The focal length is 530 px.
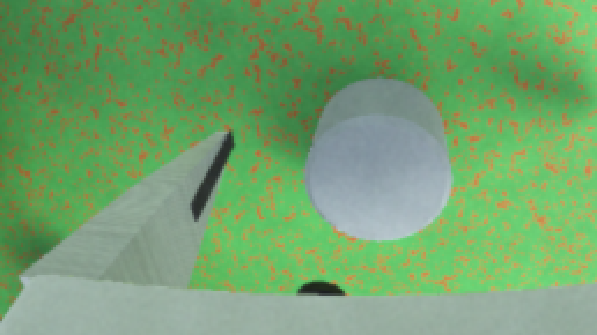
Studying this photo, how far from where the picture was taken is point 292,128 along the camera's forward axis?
0.133 metres

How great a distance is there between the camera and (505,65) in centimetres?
11.5

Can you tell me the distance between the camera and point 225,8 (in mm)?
120

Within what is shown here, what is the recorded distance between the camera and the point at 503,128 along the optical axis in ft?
0.403

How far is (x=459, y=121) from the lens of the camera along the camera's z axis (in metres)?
0.124

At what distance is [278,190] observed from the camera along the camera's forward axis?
143 millimetres

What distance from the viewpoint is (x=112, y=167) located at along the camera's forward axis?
0.150 m

